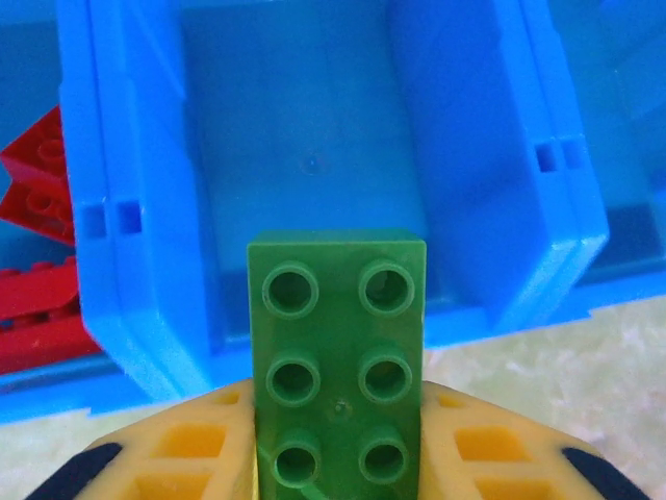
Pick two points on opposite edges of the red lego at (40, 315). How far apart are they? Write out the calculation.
True size ≈ 4.5 cm
Endpoints: (31, 270), (51, 363)
Size in pixels = √((51 − 31)² + (363 − 270)²) = 95 px
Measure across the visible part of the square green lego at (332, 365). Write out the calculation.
True size ≈ 3.0 cm
Endpoints: (254, 365), (420, 365)
Size in pixels = 420 − 254 = 166 px
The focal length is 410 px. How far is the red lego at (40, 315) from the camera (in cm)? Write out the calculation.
Depth = focal length × true size / size in pixels = 410 × 4.5 / 95 = 19.4 cm
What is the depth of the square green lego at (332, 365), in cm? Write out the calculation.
Depth = focal length × true size / size in pixels = 410 × 3.0 / 166 = 7.4 cm
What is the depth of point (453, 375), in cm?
24.2
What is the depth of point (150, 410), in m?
0.22
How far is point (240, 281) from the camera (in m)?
0.23
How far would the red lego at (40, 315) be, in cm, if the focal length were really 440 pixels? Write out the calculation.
Depth = focal length × true size / size in pixels = 440 × 4.5 / 95 = 20.8 cm
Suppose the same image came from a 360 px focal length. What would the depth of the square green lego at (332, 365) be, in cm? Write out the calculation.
Depth = focal length × true size / size in pixels = 360 × 3.0 / 166 = 6.5 cm
